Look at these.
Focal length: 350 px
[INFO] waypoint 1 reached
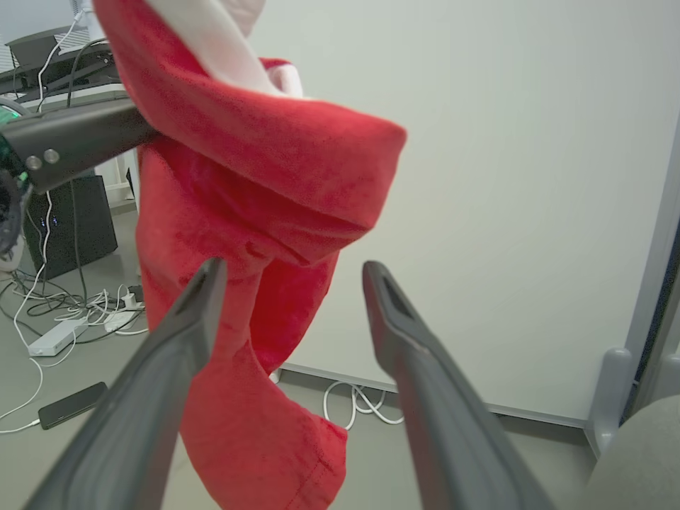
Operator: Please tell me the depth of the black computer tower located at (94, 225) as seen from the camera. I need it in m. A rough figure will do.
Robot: 1.89
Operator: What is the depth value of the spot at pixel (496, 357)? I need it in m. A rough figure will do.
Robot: 0.70
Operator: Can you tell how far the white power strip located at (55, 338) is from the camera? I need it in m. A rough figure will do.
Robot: 1.04
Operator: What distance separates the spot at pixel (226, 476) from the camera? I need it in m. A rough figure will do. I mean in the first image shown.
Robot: 0.18
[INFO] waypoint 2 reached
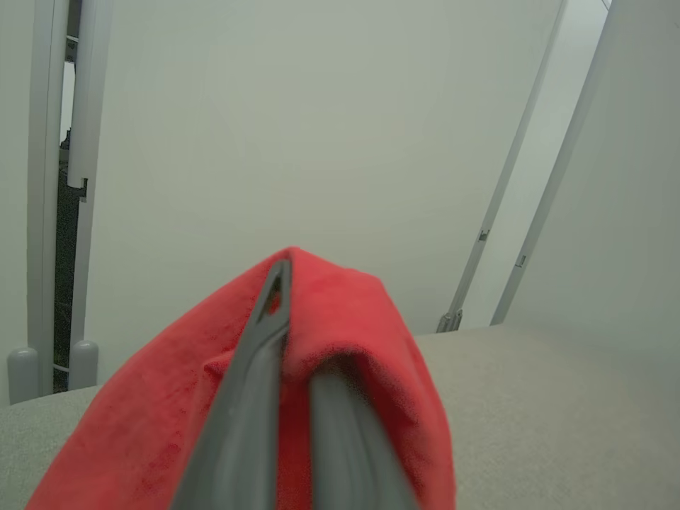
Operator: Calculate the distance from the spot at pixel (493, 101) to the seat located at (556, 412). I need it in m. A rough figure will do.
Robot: 0.79
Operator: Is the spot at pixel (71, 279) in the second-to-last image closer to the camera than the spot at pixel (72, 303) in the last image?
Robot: no
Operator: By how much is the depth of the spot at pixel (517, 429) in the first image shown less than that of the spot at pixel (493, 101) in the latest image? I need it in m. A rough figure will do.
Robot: 0.17
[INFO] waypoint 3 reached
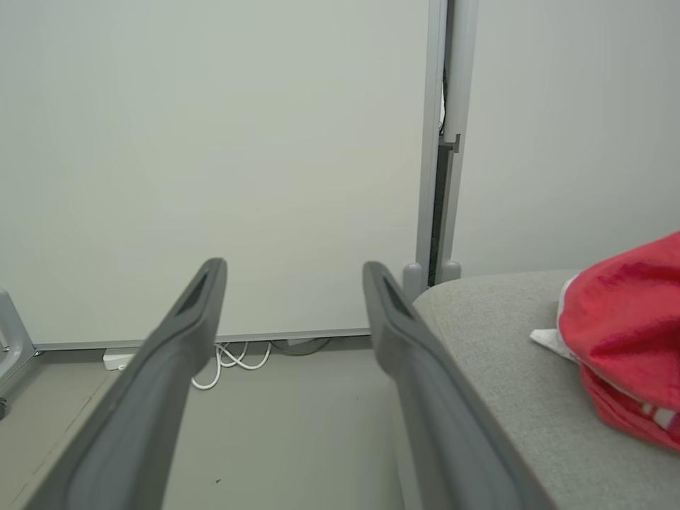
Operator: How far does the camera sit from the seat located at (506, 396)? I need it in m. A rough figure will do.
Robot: 0.30
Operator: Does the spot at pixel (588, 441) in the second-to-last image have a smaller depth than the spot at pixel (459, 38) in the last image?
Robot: yes
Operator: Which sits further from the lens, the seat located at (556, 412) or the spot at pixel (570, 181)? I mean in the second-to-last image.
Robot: spot at pixel (570, 181)
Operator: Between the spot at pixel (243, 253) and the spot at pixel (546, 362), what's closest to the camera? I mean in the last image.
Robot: spot at pixel (546, 362)
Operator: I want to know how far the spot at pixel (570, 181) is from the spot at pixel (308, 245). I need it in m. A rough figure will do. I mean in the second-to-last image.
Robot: 0.64
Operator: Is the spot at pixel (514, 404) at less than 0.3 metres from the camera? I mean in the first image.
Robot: no
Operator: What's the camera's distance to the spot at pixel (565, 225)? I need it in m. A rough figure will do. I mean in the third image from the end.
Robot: 0.59
